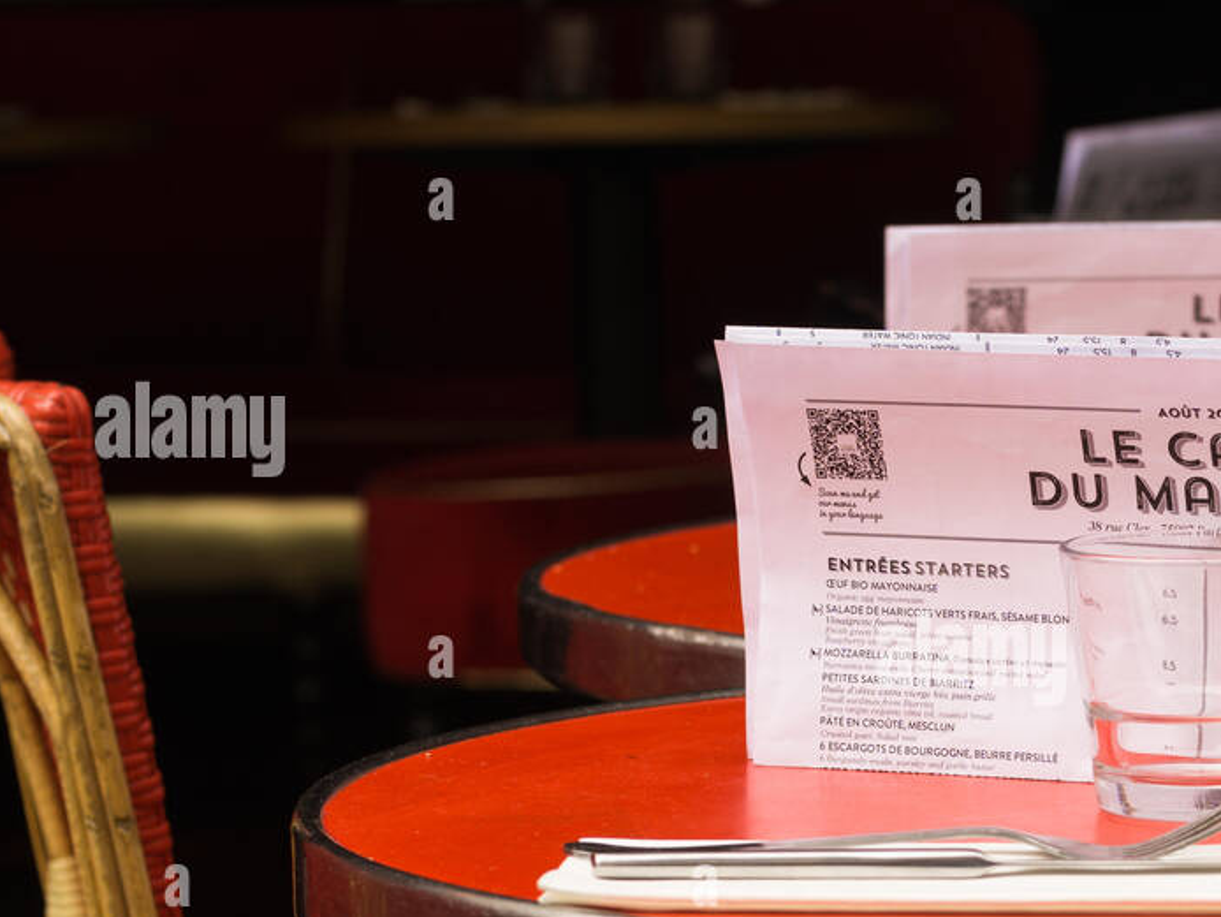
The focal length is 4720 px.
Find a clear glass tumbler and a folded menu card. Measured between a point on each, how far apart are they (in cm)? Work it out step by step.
Clear glass tumbler: pixel (1197, 662), depth ≈ 139.8 cm
Folded menu card: pixel (1206, 446), depth ≈ 145.7 cm
Difference in the image plane ≈ 6.8 cm
Depth difference = 145.7 - 139.8 = 5.9 cm
Straight-line distance = √(difference in the image plane² + depth difference²) = √(6.8² + 5.9²) = 9.0 cm
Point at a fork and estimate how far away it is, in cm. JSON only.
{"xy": [957, 835], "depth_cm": 135.1}
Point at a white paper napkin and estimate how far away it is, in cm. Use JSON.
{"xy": [957, 896], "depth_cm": 131.9}
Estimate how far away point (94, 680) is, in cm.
157.6
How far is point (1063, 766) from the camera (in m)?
1.488
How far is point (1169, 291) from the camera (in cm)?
179.3
